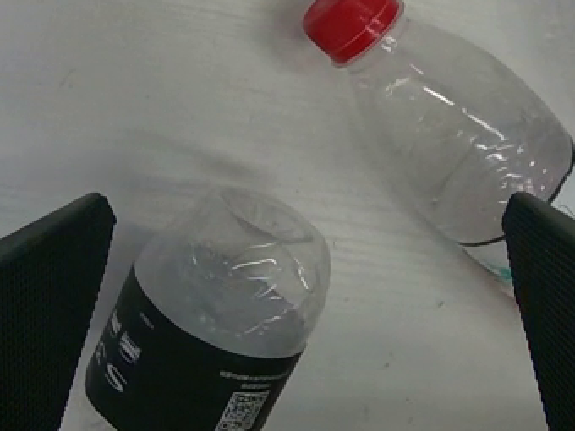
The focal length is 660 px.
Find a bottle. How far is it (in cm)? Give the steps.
Pixel: (220, 300)
Edge pixels: (103, 333), (269, 412)
Span in pixels = sqrt((269 - 103)^2 + (412 - 333)^2) = 184 px
Real span ≈ 5.9 cm
Depth = focal length * real span / span in pixels = 660 * 5.9 / 184 = 21.2 cm
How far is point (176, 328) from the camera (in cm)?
19.6
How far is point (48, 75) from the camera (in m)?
0.226
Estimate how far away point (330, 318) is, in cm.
27.8
